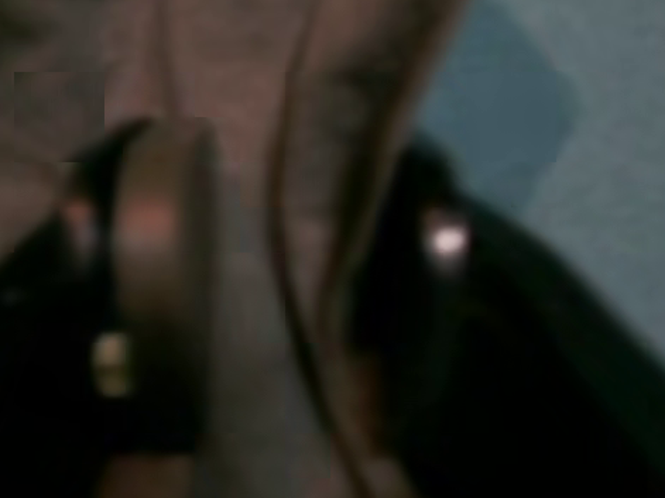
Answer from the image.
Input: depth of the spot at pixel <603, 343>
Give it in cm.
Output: 7.4cm.
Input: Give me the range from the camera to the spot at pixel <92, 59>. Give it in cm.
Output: Depth: 12.3cm.
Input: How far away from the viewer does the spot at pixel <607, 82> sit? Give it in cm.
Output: 10.0cm or so.
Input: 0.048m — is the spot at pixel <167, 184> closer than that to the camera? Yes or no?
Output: No.
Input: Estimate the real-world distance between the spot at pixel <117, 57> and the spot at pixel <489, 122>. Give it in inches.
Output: About 2.4in.
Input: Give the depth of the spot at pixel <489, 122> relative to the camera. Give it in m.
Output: It's 0.101m away.
